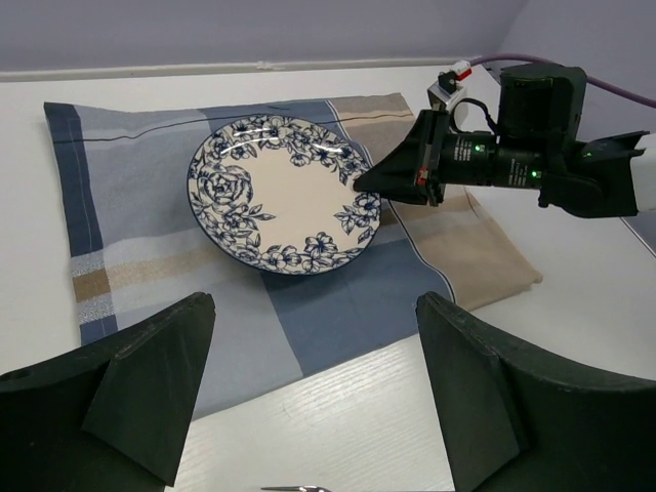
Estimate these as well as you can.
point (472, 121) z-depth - 0.73 metres
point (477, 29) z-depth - 0.82 metres
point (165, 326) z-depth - 0.11 metres
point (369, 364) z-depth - 0.43 metres
